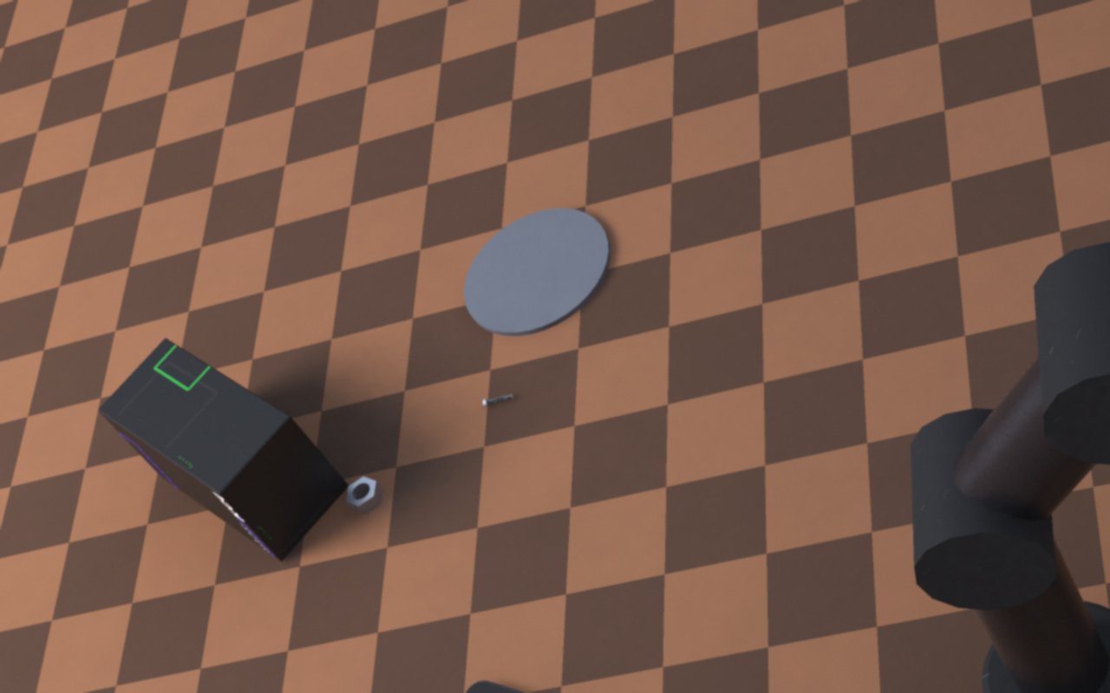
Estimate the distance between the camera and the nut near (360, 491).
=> 4.6 feet.
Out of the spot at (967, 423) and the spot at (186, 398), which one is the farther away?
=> The spot at (186, 398).
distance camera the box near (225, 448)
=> 4.4 feet.
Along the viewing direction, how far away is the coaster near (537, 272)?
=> 4.7 feet.
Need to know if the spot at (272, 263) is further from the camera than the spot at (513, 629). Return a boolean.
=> True
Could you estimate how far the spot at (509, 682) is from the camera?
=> 4.1 feet.
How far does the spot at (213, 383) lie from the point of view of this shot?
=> 4.6 feet.
